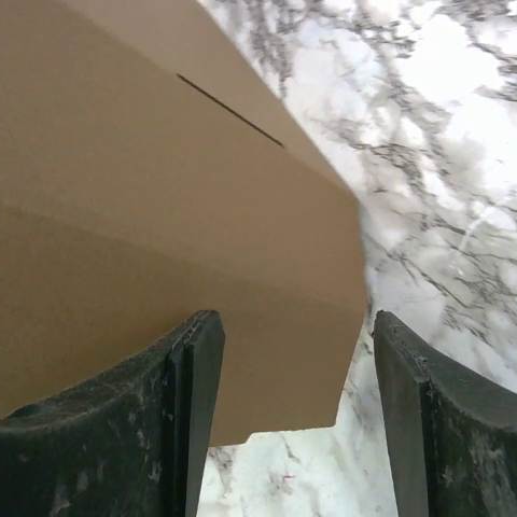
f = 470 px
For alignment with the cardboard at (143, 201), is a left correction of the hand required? yes
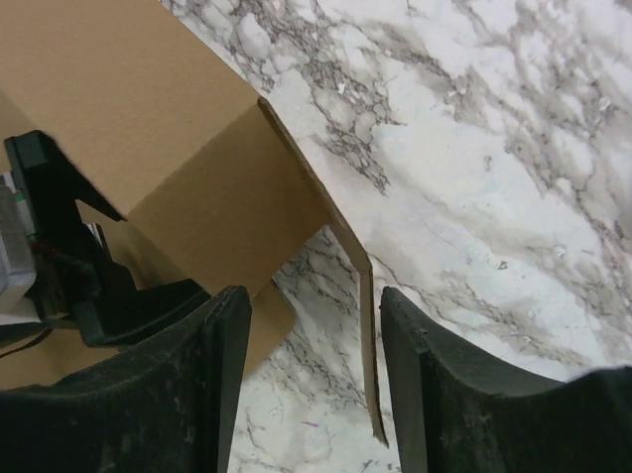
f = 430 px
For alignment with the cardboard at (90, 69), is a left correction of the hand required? yes
